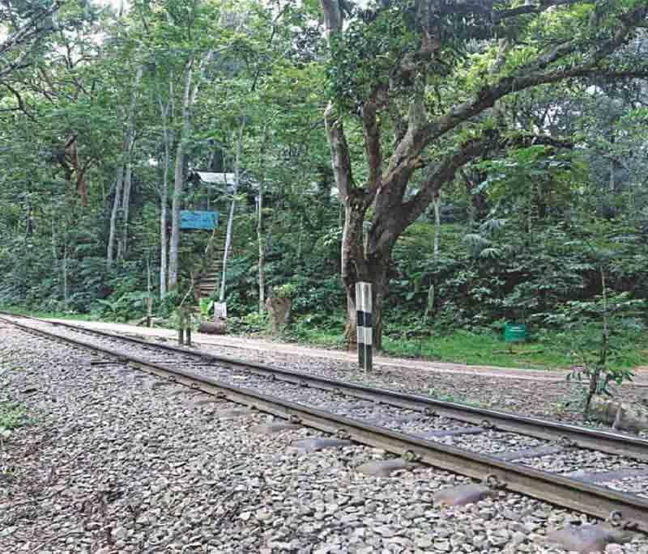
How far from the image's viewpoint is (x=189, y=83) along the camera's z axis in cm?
2469

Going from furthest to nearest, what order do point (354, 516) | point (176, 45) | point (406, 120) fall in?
point (176, 45), point (406, 120), point (354, 516)

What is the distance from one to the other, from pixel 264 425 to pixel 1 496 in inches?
88.0

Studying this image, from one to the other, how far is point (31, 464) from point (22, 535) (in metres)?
1.48

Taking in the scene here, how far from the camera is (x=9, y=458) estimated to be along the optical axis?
5.11m

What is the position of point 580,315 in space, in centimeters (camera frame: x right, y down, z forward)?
(320, 49, 778)

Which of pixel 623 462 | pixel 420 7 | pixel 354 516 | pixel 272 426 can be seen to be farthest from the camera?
pixel 420 7

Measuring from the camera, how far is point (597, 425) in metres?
6.72

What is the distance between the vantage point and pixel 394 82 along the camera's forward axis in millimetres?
10398

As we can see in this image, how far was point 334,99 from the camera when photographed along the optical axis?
10.5 metres

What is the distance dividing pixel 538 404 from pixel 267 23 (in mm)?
19907

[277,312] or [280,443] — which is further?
[277,312]

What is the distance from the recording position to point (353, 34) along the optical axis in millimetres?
10039

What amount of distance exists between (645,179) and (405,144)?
573 inches

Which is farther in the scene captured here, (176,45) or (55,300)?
(55,300)

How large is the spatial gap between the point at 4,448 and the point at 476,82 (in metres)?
10.6

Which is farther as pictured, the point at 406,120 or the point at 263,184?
the point at 263,184

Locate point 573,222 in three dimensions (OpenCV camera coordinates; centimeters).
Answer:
(767, -169, 1912)

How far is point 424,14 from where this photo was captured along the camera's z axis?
9.30 m

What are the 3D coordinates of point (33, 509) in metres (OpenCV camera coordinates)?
(-1.87, 1.50, 4.01)

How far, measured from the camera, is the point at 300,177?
24828mm

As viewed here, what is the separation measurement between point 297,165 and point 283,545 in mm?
22400

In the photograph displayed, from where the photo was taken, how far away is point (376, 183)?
12.7m
